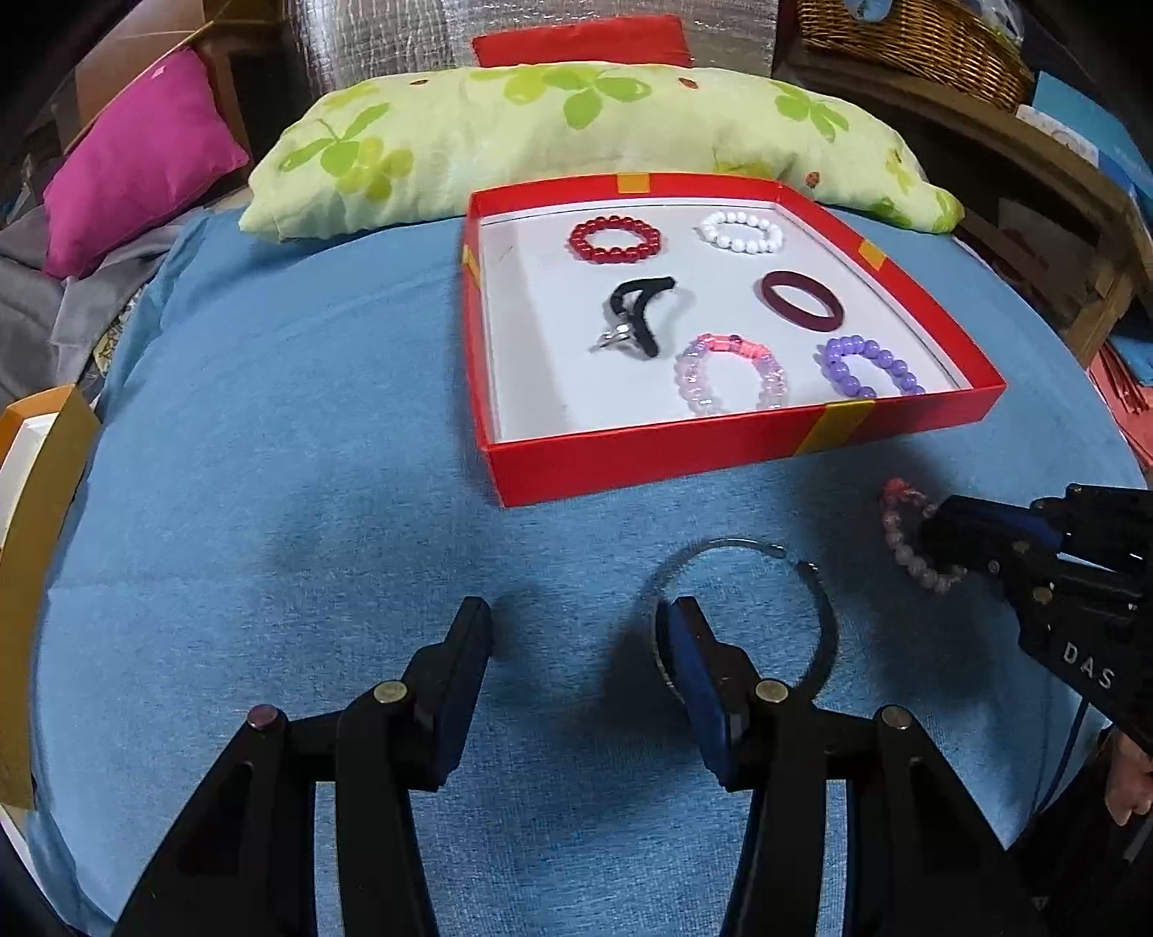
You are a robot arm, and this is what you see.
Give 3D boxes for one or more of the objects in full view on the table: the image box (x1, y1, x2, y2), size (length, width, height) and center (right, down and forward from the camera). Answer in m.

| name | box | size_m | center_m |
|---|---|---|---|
| red box lid | [462, 173, 1006, 507] | [0.306, 0.277, 0.030] | [0.088, -0.127, 0.225] |

